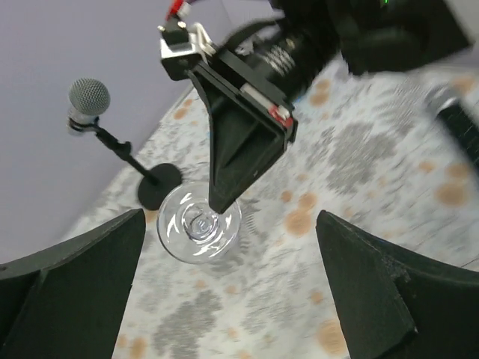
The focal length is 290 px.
The patterned cloth seen at x=370, y=161 - right of the hand or not? Return a boolean.
Answer:
True
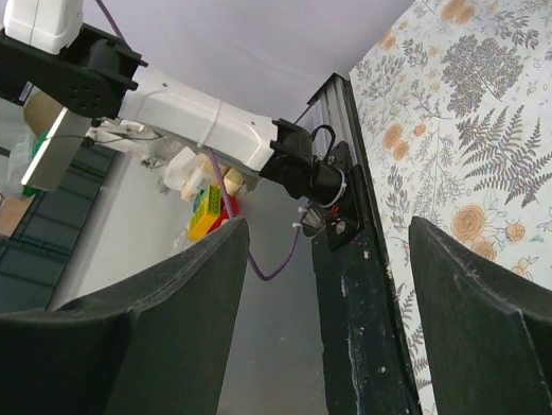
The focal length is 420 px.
The patterned cloth seen at x=514, y=96 - right of the hand or not? Return a boolean.
Answer:
True
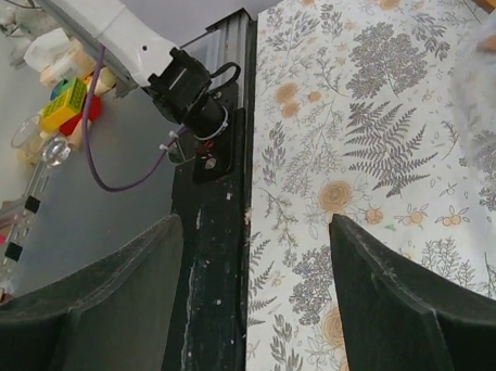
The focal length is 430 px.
The patterned cloth seen at x=357, y=133 - right of the hand or not? Return a boolean.
Answer:
True
